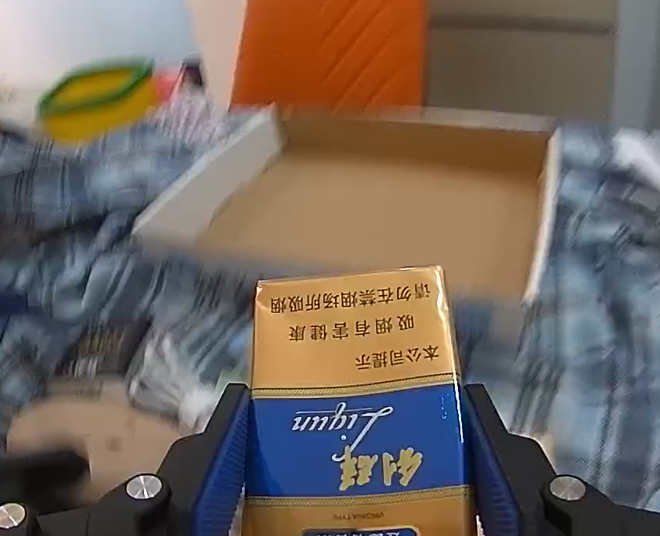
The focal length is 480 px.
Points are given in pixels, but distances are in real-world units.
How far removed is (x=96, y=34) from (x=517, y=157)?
3112 mm

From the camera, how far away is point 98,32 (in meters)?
2.569

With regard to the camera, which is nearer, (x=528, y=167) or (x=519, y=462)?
(x=519, y=462)

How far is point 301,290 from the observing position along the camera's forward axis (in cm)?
12.5

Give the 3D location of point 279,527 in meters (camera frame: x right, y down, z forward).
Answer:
(-0.012, 0.057, 0.095)

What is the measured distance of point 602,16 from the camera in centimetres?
80.1

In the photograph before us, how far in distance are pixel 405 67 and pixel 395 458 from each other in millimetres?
585

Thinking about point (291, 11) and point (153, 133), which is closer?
point (153, 133)

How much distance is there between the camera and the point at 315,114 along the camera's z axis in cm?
39.3

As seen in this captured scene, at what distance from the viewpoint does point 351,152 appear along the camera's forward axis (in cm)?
39.8

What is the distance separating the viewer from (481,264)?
278mm

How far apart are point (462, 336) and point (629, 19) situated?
153.0cm

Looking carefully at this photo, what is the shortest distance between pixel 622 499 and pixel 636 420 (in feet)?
0.123

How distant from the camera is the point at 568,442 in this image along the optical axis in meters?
0.173

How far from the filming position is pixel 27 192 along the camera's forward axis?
0.314m

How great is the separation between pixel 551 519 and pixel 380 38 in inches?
25.29

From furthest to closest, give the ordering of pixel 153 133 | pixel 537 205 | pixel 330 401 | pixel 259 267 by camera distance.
1. pixel 153 133
2. pixel 537 205
3. pixel 259 267
4. pixel 330 401

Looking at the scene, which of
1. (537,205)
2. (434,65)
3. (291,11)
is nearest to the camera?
(537,205)

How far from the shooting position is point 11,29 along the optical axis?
200.6cm

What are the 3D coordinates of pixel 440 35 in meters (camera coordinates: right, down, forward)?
(0.243, -0.525, 0.975)

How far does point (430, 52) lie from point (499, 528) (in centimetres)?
109.6

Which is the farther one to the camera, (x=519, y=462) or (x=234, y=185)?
(x=234, y=185)

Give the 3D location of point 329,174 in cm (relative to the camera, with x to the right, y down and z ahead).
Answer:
(-0.1, -7.6, 38.4)
